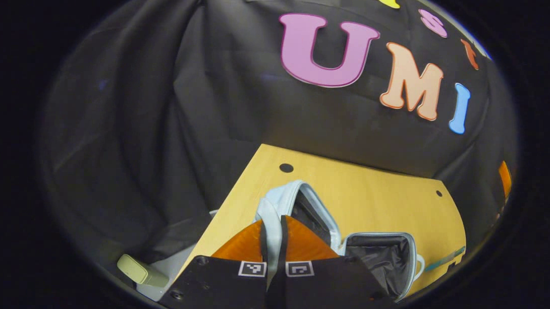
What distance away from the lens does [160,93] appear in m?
0.436

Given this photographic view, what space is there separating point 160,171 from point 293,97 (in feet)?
2.091

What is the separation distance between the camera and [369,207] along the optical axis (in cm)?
44.1

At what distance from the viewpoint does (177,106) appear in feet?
1.781

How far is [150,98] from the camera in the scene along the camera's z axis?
0.405 m

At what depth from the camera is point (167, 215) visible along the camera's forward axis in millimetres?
642

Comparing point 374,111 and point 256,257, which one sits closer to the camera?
point 256,257

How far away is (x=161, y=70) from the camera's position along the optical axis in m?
0.389

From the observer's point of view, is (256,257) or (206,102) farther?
(206,102)

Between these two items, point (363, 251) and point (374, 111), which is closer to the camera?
point (363, 251)

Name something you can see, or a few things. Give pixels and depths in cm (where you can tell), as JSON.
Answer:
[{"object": "pale green block", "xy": [139, 270]}, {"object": "teal skin care tube", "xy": [434, 264]}, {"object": "wooden table", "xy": [373, 193], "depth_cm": 49.9}]

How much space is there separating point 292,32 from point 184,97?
19.28 inches

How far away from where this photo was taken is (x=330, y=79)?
458 mm

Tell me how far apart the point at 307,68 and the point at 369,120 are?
1.015 feet

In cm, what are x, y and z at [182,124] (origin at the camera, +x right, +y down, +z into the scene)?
(-39.5, -14.4, 59.6)

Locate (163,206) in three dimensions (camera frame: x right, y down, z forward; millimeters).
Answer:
(-544, 292, 615)

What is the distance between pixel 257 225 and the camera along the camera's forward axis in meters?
0.122

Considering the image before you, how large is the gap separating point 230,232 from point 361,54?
691 millimetres
